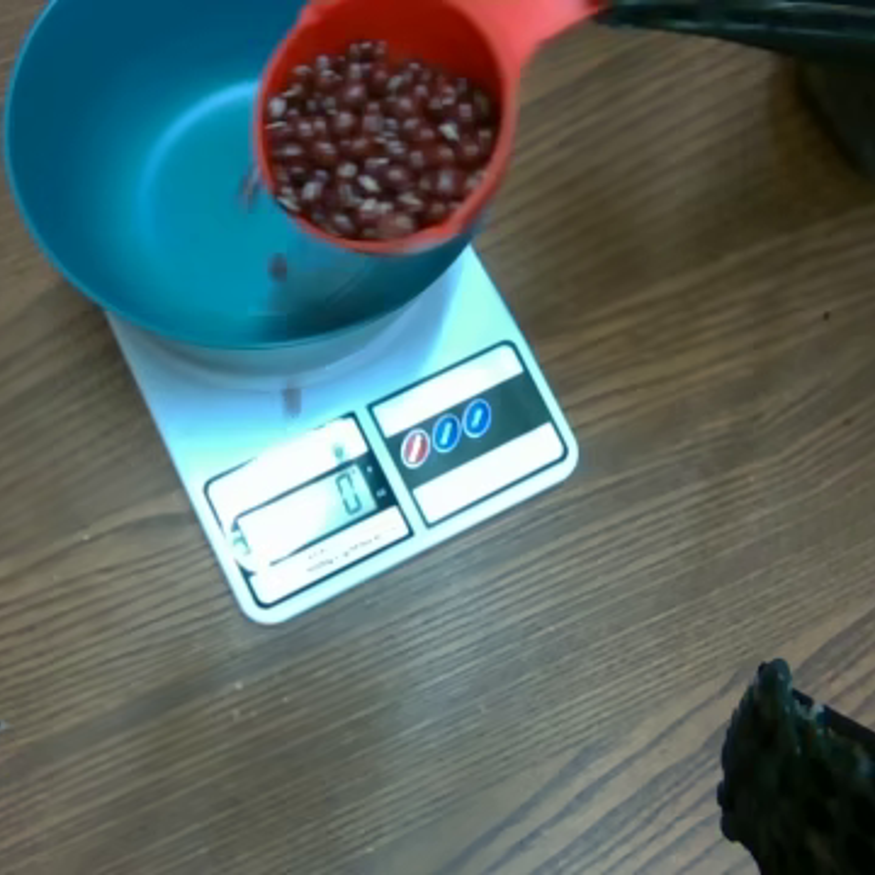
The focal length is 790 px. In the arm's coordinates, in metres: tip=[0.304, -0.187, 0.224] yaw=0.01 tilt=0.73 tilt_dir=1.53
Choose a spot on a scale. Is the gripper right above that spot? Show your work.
Scale: at (492, 346)
Going straight down, the gripper lands at: (338, 678)
Gap right in the image ≈ 0.061 m
Gap up in the image ≈ 0.134 m
Image right, in the arm's axes = (cos(yaw), sin(yaw)) = (cos(0.01), sin(0.01)) = (1.000, 0.010)
Image up, in the arm's axes = (-sin(yaw), cos(yaw)) = (-0.010, 1.000)
Move = gap right * image right + gap up * image up = 0.061 * (1.000, 0.010) + 0.134 * (-0.010, 1.000) = (0.060, 0.135) m
New position = tip + move = (0.304, -0.187) + (0.060, 0.135) = (0.364, -0.052) m
Length of the move = sqrt(0.060^2 + 0.135^2) = 0.148 m
Lined up (within 0.02 m)? 0.148 >= 0.02, so no
